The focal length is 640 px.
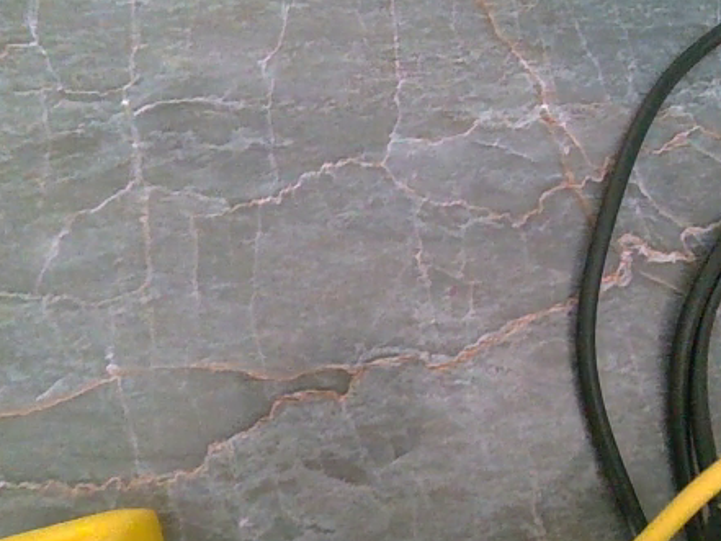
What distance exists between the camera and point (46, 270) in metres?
0.106

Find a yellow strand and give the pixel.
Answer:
[672, 505]

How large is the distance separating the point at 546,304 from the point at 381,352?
0.097 ft

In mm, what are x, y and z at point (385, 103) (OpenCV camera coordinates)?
(5, -29, 115)

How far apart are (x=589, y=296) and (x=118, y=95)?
8.7 cm

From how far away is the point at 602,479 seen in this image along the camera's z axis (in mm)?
103

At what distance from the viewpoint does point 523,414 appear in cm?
10.4

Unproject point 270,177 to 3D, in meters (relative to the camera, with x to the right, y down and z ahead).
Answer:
(-0.015, -0.016, 0.111)

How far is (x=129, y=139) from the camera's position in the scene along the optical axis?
0.112m

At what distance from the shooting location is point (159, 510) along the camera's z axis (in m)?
0.099

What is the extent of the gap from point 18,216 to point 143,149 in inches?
0.87

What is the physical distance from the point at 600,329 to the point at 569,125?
3.8 cm

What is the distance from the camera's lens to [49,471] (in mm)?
100

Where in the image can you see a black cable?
(589, 319)

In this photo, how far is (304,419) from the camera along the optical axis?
0.338 feet

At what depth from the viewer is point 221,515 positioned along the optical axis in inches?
3.92
